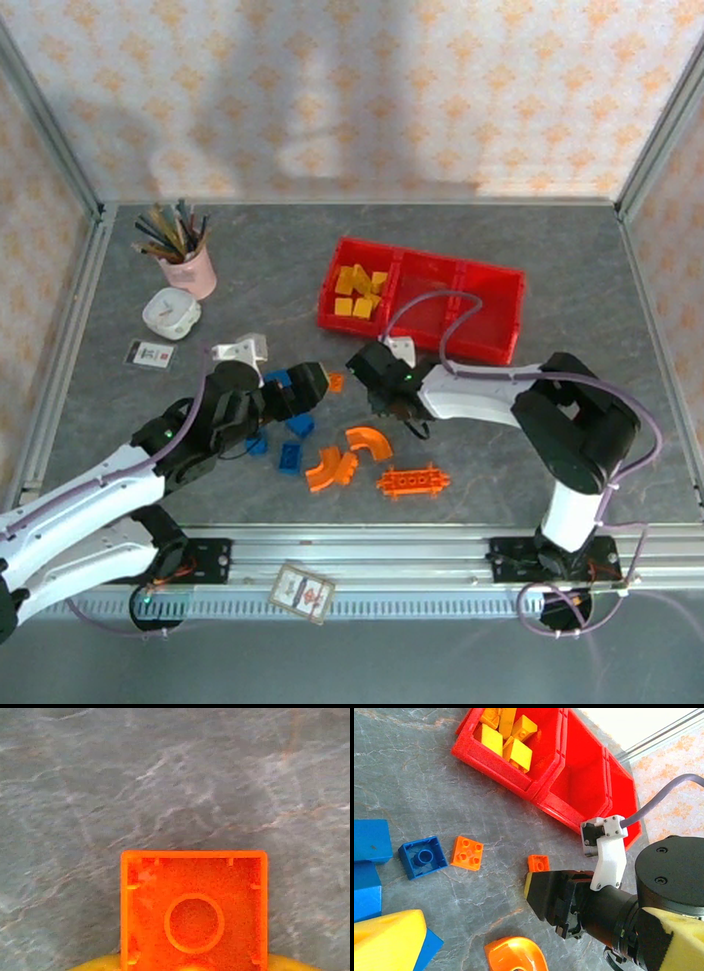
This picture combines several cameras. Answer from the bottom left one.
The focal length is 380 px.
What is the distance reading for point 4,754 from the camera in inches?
3.96

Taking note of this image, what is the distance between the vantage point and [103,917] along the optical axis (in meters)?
0.098

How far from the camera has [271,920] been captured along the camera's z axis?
0.311 feet

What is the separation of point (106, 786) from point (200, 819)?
2.6 centimetres

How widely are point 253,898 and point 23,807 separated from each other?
62 mm

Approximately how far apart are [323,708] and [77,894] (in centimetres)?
7.9

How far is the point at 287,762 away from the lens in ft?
0.313

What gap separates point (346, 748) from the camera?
94mm

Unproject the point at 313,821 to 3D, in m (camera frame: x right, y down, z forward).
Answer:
(0.035, -0.005, 0.095)

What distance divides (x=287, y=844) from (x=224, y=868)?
0.78 inches

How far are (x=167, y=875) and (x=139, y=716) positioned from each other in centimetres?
4.2

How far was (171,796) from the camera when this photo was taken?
9.7 centimetres

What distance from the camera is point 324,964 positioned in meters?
0.094

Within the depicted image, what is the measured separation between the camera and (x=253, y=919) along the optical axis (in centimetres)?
8.7

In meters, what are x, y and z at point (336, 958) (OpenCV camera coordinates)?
(0.041, 0.030, 0.093)

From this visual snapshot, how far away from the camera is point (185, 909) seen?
8.6cm

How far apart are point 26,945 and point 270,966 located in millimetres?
61

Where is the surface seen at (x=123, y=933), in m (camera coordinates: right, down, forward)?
(-0.011, 0.020, 0.084)
